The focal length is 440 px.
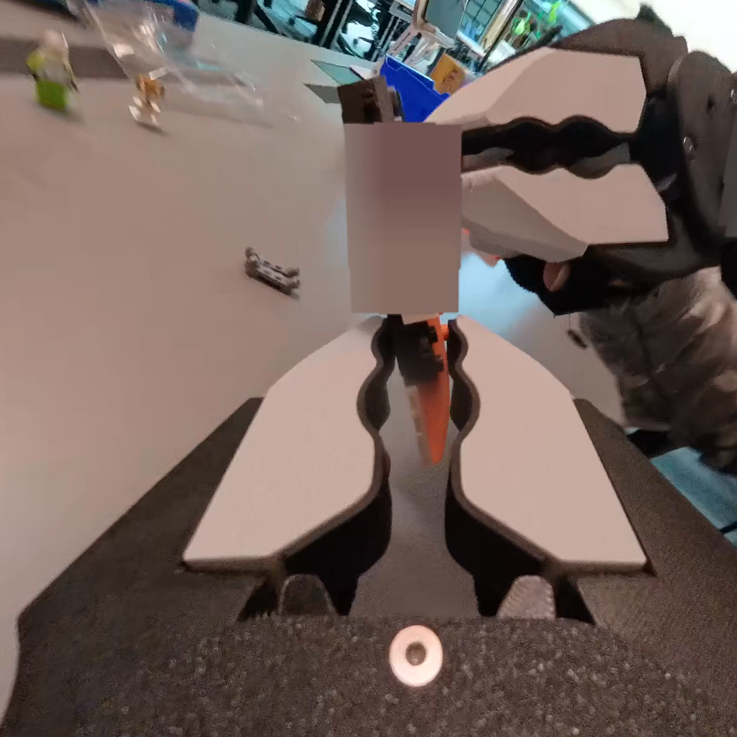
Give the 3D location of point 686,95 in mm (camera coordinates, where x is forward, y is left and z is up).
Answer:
(141, -116, 100)

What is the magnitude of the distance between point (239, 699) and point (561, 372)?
46.3 centimetres

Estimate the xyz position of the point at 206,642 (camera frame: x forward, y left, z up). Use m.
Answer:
(0.054, 0.018, -0.031)

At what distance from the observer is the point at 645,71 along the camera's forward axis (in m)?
0.139

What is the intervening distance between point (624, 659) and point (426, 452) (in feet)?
0.291

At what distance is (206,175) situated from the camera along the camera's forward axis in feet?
1.157

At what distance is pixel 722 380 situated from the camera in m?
0.279

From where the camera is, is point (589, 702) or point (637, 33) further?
point (637, 33)

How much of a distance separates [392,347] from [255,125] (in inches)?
17.18

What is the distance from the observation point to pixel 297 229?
36.9 centimetres

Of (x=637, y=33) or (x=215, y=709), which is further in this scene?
(x=637, y=33)

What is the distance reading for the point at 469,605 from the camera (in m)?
0.216

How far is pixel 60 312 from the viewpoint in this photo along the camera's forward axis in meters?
0.216

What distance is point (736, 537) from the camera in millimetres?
2047

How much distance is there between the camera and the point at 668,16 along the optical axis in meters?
4.298

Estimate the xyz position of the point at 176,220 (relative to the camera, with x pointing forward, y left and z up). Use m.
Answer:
(0.298, 0.121, 0.097)

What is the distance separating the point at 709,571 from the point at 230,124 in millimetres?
497

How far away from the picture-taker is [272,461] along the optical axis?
8.1cm

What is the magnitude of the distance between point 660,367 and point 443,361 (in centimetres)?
23.6

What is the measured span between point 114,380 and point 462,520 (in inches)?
7.29
